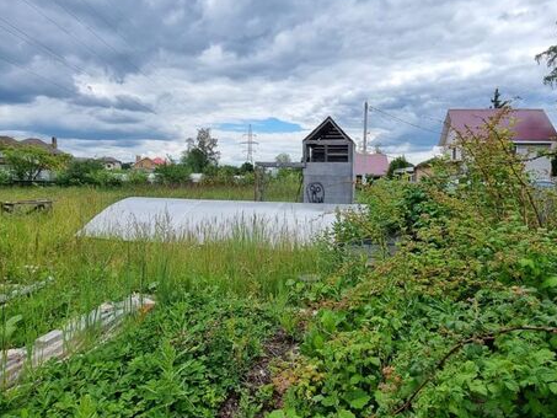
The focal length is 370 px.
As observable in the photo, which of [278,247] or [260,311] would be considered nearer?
[260,311]

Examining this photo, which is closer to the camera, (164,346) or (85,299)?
(164,346)

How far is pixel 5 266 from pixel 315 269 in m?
3.04

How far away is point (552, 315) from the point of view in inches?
50.2

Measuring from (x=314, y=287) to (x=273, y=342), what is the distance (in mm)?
566

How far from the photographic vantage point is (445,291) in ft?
6.75

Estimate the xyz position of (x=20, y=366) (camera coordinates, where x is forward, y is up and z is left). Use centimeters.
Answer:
(219, -87, 143)

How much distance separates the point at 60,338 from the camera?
248 cm

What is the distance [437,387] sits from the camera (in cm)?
112

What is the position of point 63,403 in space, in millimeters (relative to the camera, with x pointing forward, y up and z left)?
(1777, -875, 966)

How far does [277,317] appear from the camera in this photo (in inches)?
110

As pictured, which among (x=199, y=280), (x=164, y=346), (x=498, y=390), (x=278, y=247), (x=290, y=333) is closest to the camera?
(x=498, y=390)

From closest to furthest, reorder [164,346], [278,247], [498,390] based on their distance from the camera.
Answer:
1. [498,390]
2. [164,346]
3. [278,247]

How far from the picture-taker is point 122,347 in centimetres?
233

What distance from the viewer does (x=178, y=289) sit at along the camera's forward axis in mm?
3287

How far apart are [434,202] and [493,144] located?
36.5 inches

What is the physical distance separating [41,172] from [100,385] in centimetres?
2519

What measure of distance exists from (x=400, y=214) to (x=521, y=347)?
2653 millimetres

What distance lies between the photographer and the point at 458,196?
10.2ft

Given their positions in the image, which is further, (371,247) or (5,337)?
(371,247)

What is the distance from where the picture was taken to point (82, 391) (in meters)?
1.89

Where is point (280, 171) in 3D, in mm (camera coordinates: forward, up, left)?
(20367, 2064, -165)

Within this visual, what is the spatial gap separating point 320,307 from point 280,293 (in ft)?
2.68
